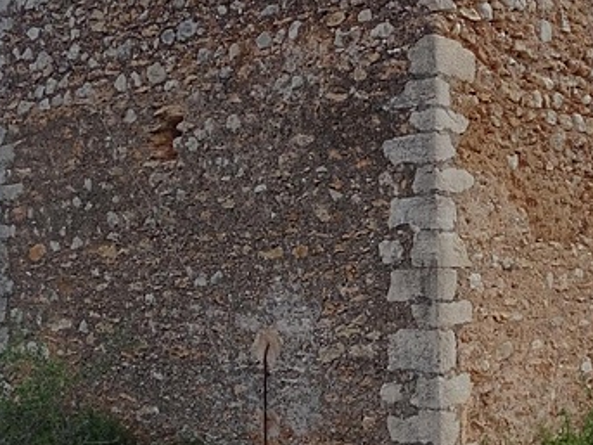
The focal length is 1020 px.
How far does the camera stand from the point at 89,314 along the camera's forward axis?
347 inches

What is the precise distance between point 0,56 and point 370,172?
4672 millimetres

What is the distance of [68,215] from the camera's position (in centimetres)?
909

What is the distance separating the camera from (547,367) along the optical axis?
739 centimetres

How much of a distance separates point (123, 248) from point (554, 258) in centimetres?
346

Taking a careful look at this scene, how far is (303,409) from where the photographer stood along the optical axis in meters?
7.12

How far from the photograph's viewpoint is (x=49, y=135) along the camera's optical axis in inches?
369

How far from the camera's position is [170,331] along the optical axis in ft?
26.6

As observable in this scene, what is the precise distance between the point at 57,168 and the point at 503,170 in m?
4.13

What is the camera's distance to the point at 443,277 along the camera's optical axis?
6.41m

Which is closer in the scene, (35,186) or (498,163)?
(498,163)

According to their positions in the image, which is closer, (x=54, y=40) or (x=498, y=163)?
(x=498, y=163)

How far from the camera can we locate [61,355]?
29.6 ft

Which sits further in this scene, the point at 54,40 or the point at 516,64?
the point at 54,40

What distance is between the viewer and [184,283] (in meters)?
8.02

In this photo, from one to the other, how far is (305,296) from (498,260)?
1.36m

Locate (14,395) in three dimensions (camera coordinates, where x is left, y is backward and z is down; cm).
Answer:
(205, -789, 127)

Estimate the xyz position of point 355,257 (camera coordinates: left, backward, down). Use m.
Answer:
(-0.40, -6.87, 0.23)

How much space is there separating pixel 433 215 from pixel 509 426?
1.65 m

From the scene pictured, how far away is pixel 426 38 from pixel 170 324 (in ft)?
10.1

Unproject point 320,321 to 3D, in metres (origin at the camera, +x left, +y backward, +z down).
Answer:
(-0.17, -7.04, 0.67)
